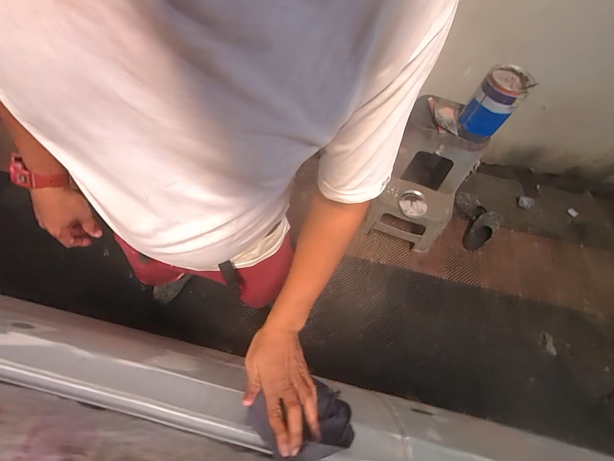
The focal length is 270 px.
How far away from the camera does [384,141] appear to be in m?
0.306

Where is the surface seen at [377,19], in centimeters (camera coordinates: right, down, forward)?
(5.3, -15.7, 20.0)

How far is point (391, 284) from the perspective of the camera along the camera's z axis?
4.775 feet

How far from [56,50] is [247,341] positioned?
1330mm

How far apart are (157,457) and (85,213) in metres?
0.452

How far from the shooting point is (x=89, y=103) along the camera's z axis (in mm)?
201

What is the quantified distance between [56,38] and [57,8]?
0.71 inches

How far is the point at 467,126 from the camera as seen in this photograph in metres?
1.103

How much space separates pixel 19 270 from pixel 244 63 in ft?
6.323

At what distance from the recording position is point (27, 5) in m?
0.157

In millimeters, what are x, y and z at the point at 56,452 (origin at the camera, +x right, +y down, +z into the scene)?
(-259, 229, 278)

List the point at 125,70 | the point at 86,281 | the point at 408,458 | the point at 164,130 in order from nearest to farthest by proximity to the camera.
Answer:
the point at 125,70 → the point at 164,130 → the point at 408,458 → the point at 86,281

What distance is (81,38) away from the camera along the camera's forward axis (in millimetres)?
170

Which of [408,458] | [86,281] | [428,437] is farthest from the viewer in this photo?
[86,281]

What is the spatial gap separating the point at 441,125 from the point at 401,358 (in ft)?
3.536

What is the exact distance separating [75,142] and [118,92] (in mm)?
80

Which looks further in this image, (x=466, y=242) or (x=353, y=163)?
(x=466, y=242)

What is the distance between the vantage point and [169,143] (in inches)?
9.13

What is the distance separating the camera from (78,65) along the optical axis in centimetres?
18.1

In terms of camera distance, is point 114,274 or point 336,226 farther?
point 114,274

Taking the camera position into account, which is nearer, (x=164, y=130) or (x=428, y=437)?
(x=164, y=130)

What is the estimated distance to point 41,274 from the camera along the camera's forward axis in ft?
4.671

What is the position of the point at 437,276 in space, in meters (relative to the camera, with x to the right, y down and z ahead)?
(0.725, 0.254, 1.493)
